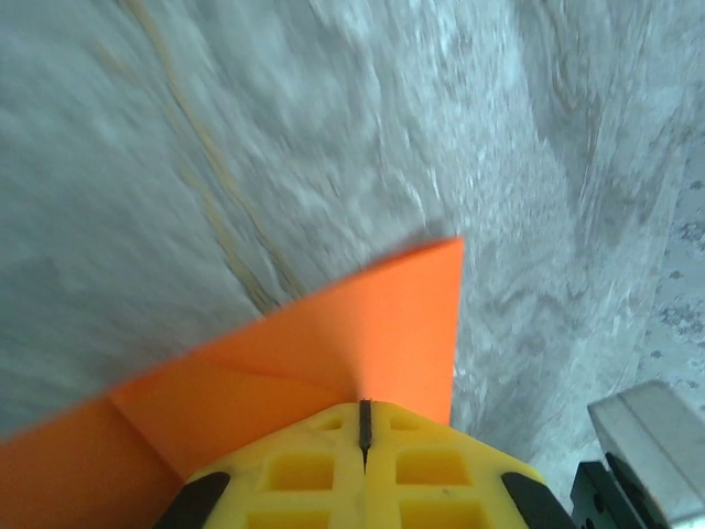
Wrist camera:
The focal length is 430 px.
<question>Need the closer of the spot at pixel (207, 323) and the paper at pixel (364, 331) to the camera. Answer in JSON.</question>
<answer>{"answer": "spot at pixel (207, 323)"}</answer>
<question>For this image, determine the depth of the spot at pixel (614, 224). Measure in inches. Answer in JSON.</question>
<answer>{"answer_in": 10.3}</answer>
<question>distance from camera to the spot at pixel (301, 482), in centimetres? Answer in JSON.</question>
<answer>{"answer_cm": 7.1}</answer>
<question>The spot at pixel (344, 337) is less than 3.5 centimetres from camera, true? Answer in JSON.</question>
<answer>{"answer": false}</answer>
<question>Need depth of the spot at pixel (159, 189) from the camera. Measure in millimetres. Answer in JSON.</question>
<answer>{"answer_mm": 54}</answer>
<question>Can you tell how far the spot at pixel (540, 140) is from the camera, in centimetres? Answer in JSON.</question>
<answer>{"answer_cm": 14.6}</answer>
